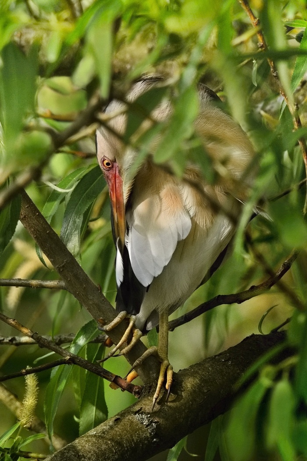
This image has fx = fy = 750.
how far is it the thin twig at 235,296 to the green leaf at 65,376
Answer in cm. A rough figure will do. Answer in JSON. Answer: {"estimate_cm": 12}
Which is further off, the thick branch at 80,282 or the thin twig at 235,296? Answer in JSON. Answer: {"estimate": "thin twig"}
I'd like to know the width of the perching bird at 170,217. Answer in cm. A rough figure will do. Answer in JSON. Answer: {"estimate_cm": 8}
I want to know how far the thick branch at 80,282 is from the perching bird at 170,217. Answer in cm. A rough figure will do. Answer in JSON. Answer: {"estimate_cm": 10}
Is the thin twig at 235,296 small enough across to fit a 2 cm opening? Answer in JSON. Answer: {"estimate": true}
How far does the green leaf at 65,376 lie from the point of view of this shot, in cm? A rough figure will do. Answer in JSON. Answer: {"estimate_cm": 47}
